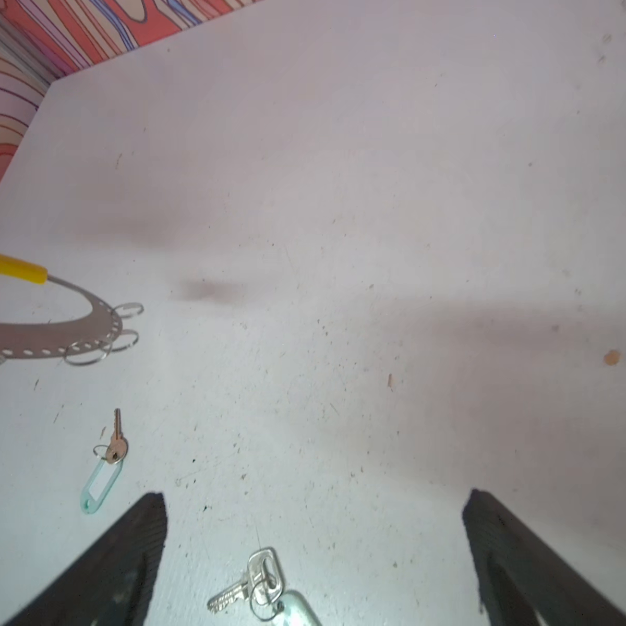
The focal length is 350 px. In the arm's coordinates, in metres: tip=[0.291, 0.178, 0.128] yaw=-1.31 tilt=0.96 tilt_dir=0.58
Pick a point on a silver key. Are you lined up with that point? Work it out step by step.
Silver key: at (260, 583)
Going straight down, the gripper lands at: (395, 495)
Offset right in the image ≈ -0.083 m
Offset up in the image ≈ -0.043 m
Image right, in the arm's axes = (cos(yaw), sin(yaw)) = (cos(-1.31), sin(-1.31)) = (0.258, -0.966)
Image up, in the arm's axes = (-sin(yaw), cos(yaw)) = (0.966, 0.258)
Move = offset right × image right + offset up × image up = -0.083 × (0.258, -0.966) + (-0.043) × (0.966, 0.258) = (-0.063, 0.069) m
New position = tip + move = (0.291, 0.178) + (-0.063, 0.069) = (0.228, 0.247) m
Distance to move = √((-0.063)² + 0.069²) = 0.093 m
Lined up (within 0.02 m)? 0.093 ≥ 0.02, so no
